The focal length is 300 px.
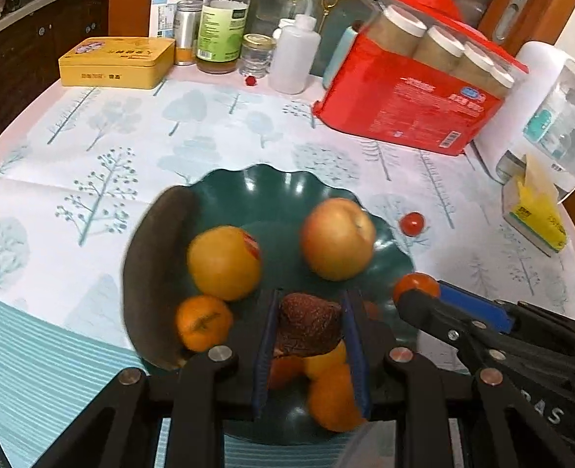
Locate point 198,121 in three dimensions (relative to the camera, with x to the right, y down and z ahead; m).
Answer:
(-0.113, -0.141, 0.350)

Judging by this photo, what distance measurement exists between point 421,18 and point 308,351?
0.371m

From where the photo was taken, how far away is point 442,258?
0.313m

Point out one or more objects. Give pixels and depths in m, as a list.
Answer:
- red tomato [416,285]: 0.155 m
- dark green scalloped bowl [229,198]: 0.270 m
- green-label bottle [221,32]: 0.370 m
- squeeze bottle [295,54]: 0.388 m
- yellow tin [116,62]: 0.330 m
- apple [339,238]: 0.216 m

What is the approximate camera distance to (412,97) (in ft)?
1.129

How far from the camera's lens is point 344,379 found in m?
0.163

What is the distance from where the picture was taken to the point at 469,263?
0.320 metres

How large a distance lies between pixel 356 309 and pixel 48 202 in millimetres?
299

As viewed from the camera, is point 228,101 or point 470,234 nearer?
point 470,234

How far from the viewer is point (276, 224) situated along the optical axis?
0.276 meters

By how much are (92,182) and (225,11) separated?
0.301 m

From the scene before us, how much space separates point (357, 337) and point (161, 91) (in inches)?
16.72

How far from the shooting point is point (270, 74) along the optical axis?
43.0 cm

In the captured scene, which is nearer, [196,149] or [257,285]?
[257,285]

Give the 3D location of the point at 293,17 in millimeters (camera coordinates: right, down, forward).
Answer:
(5, -393, 448)

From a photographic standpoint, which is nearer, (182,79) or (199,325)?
(199,325)

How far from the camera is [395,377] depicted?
69mm

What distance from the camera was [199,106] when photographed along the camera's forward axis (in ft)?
1.209
